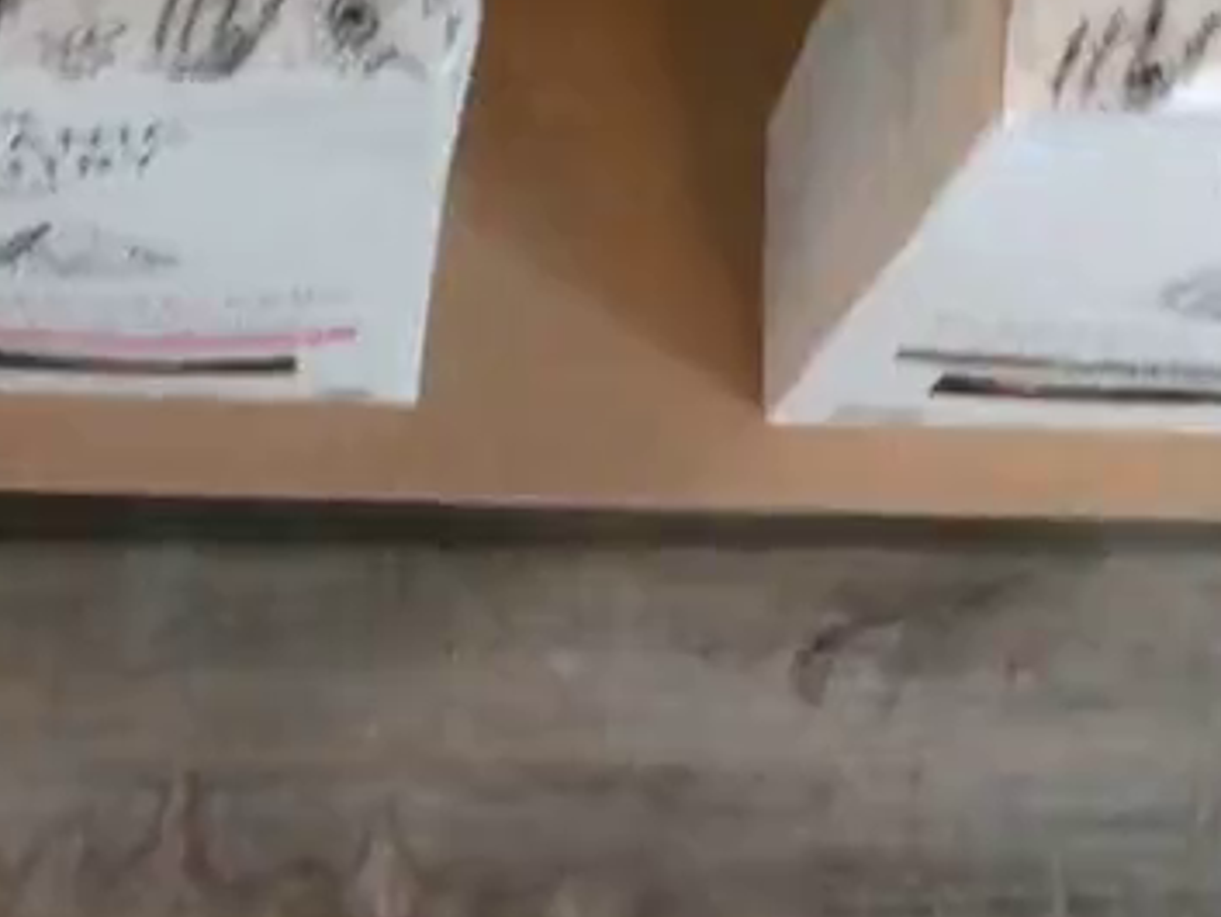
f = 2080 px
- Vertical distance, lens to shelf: 18 inches
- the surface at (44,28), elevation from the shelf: 7 inches
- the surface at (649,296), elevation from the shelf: 0 inches
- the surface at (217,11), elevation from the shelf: 7 inches
